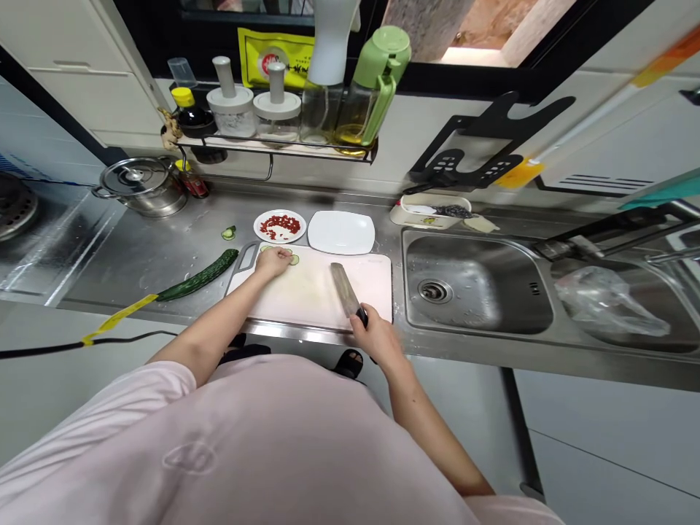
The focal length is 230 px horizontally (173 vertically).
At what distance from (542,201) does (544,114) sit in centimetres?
36.9

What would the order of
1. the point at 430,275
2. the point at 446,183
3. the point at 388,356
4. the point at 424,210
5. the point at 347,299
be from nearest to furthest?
the point at 388,356
the point at 347,299
the point at 446,183
the point at 424,210
the point at 430,275

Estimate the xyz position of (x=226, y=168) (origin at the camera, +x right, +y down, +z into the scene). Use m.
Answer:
(-0.330, -0.341, 0.559)

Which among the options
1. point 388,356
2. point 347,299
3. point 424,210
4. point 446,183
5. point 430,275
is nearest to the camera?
point 388,356

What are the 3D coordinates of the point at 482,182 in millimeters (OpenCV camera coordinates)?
(285, -239, 613)

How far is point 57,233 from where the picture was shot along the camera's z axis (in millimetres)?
459

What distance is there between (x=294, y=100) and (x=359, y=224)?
0.381 m

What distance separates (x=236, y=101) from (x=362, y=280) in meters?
0.532

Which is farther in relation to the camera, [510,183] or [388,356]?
[510,183]

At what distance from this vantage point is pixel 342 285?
526 mm

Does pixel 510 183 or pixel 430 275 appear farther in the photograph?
pixel 430 275

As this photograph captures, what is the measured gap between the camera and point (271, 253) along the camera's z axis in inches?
19.16

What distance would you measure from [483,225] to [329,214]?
0.456 meters

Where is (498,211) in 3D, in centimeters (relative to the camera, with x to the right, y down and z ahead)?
(41.4, -20.1, 81.3)

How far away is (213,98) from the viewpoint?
321 mm

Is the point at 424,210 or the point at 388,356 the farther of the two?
the point at 424,210

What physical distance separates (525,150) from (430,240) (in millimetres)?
467

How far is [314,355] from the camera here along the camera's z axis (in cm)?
124.3

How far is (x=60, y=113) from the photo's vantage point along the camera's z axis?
0.337 metres

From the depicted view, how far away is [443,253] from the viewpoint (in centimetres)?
94.9

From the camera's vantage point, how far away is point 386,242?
0.697m

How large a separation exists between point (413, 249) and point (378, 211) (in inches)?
9.55

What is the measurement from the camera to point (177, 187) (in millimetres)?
532
